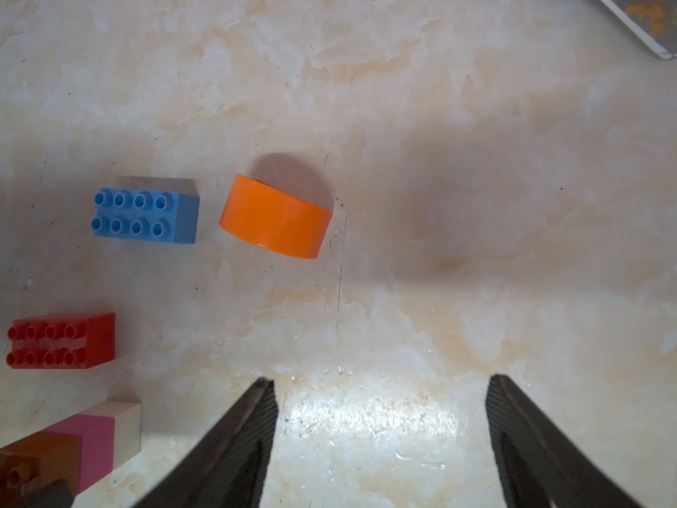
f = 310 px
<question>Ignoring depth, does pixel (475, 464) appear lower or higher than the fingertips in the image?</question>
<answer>Lower.</answer>
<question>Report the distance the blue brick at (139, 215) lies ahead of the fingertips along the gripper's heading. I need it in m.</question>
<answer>0.129 meters.</answer>
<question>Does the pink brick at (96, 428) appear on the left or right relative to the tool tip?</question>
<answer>Left.</answer>
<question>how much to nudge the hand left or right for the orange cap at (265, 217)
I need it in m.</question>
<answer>Left 0.066 meters.</answer>
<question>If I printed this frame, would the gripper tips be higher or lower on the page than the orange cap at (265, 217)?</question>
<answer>Lower.</answer>
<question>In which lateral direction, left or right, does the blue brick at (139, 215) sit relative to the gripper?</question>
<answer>Left.</answer>
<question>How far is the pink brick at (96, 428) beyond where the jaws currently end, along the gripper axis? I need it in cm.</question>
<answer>5.6 centimeters.</answer>
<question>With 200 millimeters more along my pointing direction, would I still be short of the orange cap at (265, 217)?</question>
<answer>No.</answer>
